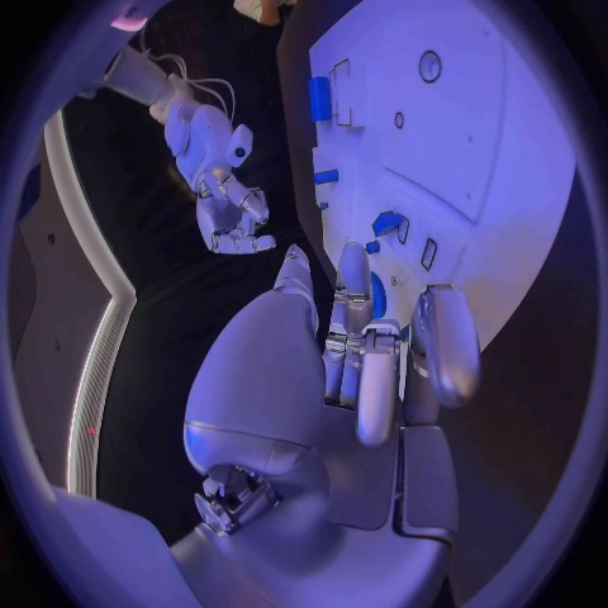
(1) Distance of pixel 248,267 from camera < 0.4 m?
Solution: no
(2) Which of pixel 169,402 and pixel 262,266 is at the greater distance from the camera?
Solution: That's pixel 262,266.
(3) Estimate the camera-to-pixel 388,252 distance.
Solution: Maybe 0.200 m.
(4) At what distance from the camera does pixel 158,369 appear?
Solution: Somewhere near 0.673 m.
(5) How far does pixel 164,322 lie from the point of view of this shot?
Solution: Maybe 0.821 m.
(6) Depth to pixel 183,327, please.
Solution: It's roughly 0.787 m from the lens.
